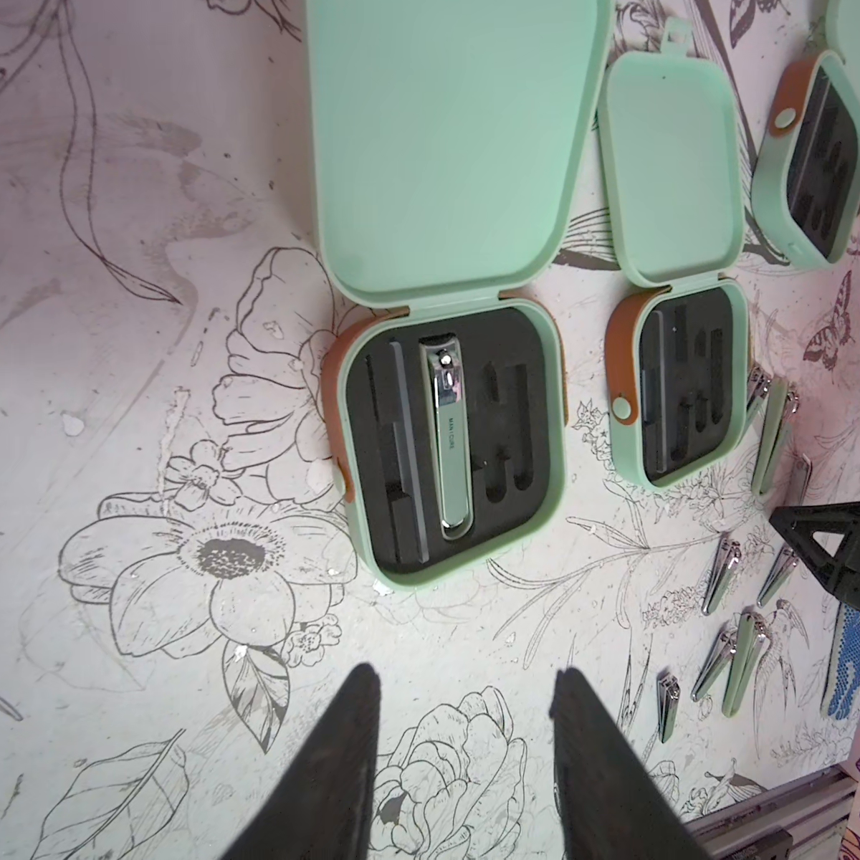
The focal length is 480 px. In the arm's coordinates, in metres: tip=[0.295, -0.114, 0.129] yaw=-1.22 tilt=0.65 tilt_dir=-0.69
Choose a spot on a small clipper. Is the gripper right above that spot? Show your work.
Small clipper: at (448, 431)
Going straight down, the gripper lands at: (306, 516)
Gap right in the picture ≈ 0.056 m
Gap up in the picture ≈ 0.030 m
Picture right, in the arm's axes = (cos(yaw), sin(yaw)) = (cos(-1.22), sin(-1.22)) = (0.344, -0.939)
Picture up, in the arm's axes = (-sin(yaw), cos(yaw)) = (0.939, 0.344)
Move = gap right × picture right + gap up × picture up = 0.056 × (0.344, -0.939) + 0.030 × (0.939, 0.344) = (0.047, -0.042) m
Goal = tip + move = (0.295, -0.114) + (0.047, -0.042) = (0.342, -0.156) m
Distance to move = √(0.047² + (-0.042)²) = 0.063 m
Lined up (within 0.02 m)? 0.063 ≥ 0.02, so no
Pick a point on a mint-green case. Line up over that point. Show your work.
Mint-green case: at (453, 91)
Going straight down, the gripper lands at: (306, 516)
Gap right in the picture ≈ 0.040 m
Gap up in the picture ≈ 0.139 m
Picture right, in the arm's axes = (cos(yaw), sin(yaw)) = (cos(-1.22), sin(-1.22)) = (0.344, -0.939)
Picture up, in the arm's axes = (-sin(yaw), cos(yaw)) = (0.939, 0.344)
Move = gap right × picture right + gap up × picture up = 0.040 × (0.344, -0.939) + 0.139 × (0.939, 0.344) = (0.144, 0.010) m
Goal = tip + move = (0.295, -0.114) + (0.144, 0.010) = (0.439, -0.104) m
Distance to move = √(0.144² + 0.010²) = 0.144 m
Lined up to begin with (within 0.02 m)? 0.144 ≥ 0.02, so no
